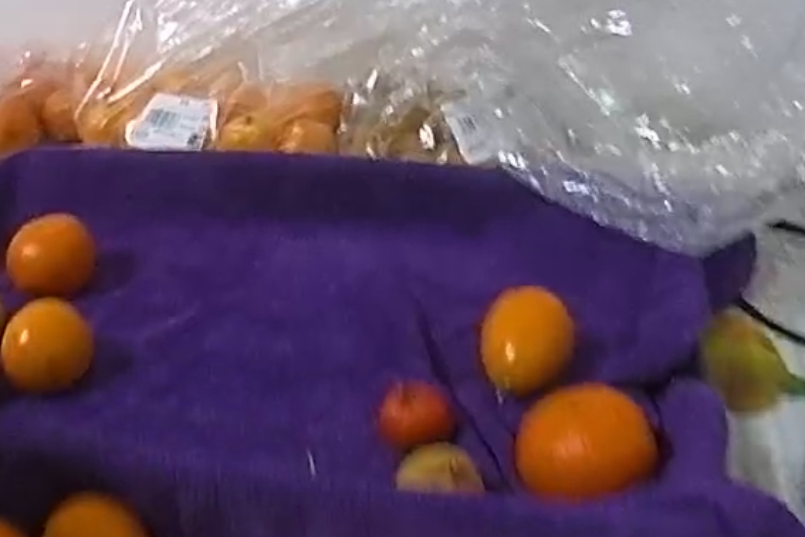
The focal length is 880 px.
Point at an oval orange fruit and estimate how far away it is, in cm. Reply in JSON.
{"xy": [523, 331], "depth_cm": 29.5}
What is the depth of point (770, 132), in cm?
34.4
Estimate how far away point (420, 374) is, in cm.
30.7
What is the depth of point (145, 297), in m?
0.36
